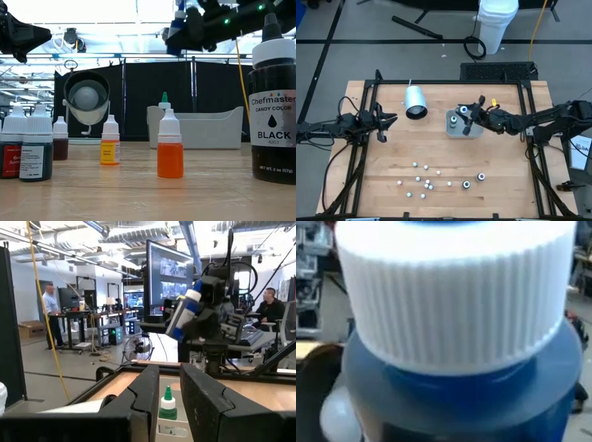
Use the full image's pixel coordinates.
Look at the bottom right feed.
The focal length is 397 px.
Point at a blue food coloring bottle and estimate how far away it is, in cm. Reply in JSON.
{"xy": [456, 351], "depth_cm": 4.6}
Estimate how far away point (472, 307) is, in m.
0.043
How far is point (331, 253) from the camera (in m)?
2.059
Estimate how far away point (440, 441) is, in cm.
5.1
